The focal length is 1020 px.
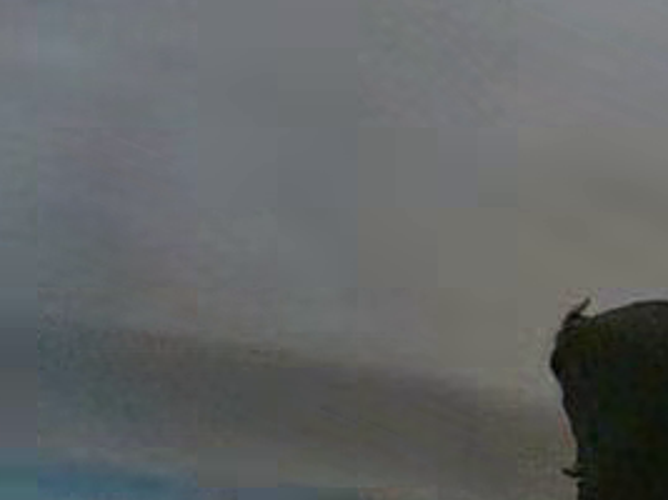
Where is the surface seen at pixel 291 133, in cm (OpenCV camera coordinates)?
(-0.8, -2.0, 17.6)

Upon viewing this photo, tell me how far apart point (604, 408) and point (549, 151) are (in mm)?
90

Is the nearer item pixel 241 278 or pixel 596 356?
pixel 596 356

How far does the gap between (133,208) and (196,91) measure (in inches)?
0.92

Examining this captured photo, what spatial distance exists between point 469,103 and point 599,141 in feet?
0.076

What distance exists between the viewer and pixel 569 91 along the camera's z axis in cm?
18.6

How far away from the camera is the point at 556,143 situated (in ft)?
0.596

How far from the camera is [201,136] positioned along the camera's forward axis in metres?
0.174

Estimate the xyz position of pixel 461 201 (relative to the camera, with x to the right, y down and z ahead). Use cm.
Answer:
(2.1, -0.8, 17.7)

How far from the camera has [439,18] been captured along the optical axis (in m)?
0.188

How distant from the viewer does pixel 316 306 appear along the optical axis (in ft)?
0.574

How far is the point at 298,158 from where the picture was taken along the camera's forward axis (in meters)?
0.175

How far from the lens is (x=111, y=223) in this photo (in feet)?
0.560

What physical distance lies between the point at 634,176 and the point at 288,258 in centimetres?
6.1

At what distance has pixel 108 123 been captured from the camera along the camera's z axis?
17.2 cm

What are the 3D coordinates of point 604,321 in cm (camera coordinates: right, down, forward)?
(2.6, 0.7, 10.2)

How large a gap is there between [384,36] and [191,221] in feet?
0.159

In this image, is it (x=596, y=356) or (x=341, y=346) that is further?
(x=341, y=346)

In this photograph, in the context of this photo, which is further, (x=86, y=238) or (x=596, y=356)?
(x=86, y=238)

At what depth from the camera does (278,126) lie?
0.577 ft
